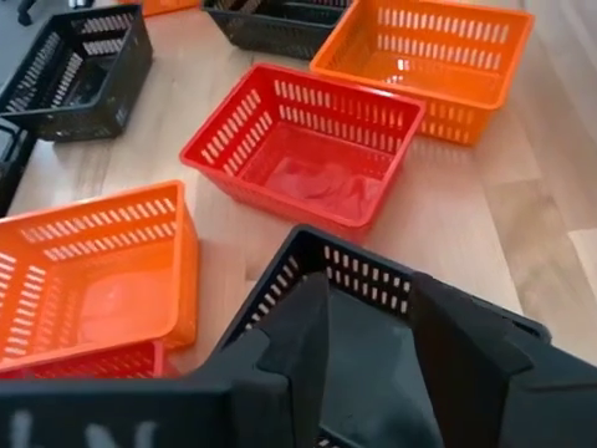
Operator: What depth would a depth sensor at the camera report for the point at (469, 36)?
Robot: 339 mm
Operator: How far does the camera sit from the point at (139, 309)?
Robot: 312 mm
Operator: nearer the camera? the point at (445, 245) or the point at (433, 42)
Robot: the point at (445, 245)
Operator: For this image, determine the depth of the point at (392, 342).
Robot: 258 mm
